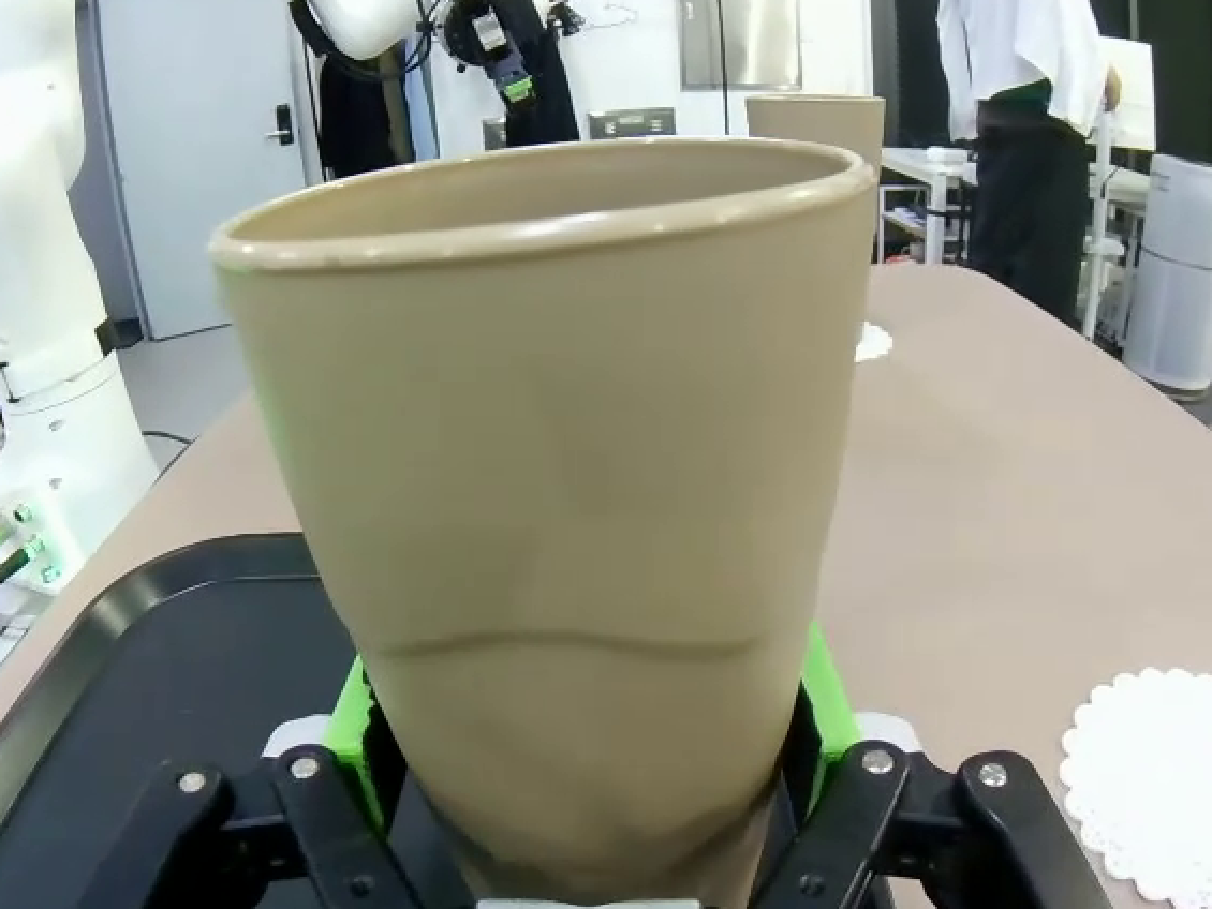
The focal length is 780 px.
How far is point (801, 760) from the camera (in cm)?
11.0
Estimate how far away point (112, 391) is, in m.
0.526
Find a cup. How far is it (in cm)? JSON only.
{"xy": [550, 371], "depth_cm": 6.3}
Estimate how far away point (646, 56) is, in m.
3.441
